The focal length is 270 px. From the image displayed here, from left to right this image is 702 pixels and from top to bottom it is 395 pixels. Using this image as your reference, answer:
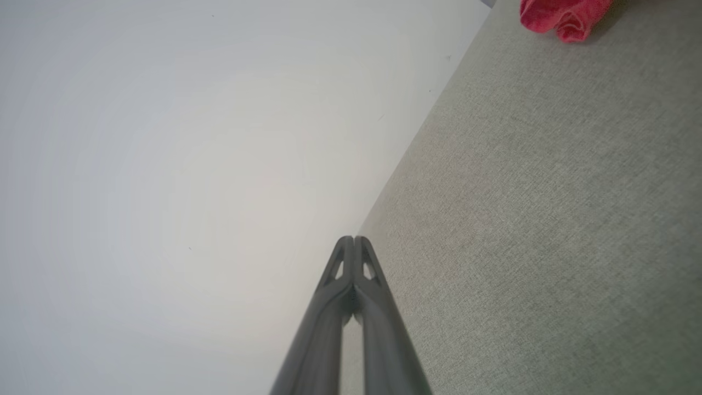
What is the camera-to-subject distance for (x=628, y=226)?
0.123 m

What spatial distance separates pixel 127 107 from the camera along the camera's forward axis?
0.440 meters

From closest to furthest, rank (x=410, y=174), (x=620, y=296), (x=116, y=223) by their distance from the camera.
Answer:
(x=620, y=296) < (x=410, y=174) < (x=116, y=223)

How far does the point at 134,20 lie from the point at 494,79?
20.26 inches

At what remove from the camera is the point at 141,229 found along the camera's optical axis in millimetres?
529

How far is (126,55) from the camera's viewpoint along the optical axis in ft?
1.350

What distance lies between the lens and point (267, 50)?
0.452 m

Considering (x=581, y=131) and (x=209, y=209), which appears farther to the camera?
(x=209, y=209)

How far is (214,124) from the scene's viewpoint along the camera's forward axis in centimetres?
47.7

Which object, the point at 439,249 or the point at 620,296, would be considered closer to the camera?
the point at 620,296

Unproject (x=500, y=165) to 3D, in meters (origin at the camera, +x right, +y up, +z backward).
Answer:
(0.118, 0.025, -0.209)

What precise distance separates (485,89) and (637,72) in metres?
0.137

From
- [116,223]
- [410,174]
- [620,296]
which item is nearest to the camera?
[620,296]

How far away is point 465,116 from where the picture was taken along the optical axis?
0.284m

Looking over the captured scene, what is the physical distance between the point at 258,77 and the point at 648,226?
50.5 cm

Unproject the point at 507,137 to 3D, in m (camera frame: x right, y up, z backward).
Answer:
(0.127, 0.048, -0.213)

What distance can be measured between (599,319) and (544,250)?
0.043 m

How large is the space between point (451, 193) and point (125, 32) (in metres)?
0.530

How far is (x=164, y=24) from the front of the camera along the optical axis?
405 mm

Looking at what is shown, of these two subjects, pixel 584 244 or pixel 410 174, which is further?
pixel 410 174

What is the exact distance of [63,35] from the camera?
1.277 feet

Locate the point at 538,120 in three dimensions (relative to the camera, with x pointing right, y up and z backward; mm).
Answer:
(137, 55, -190)

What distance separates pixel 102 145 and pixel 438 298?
583 millimetres
